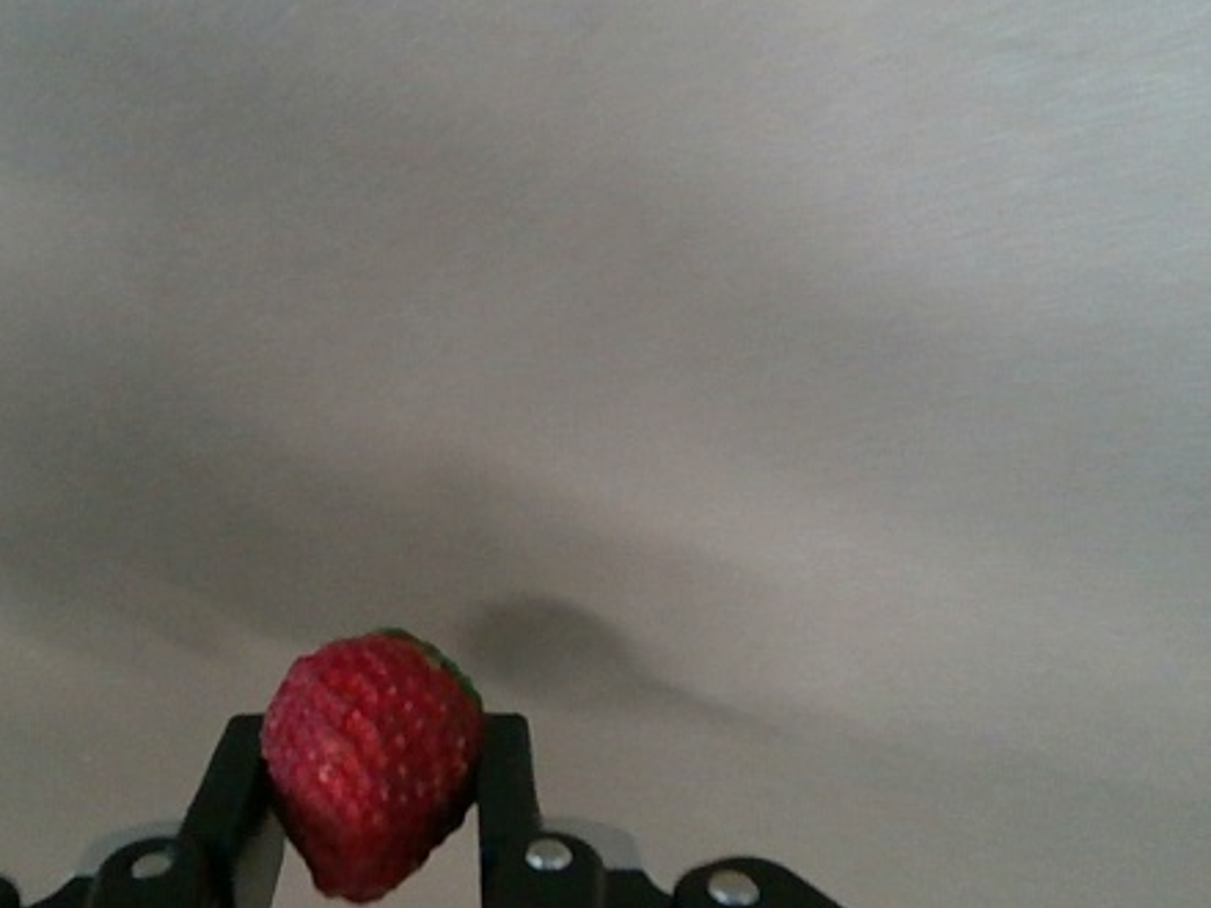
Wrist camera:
A grasp on the strawberry requires a jaw opening of about 2.9 cm.
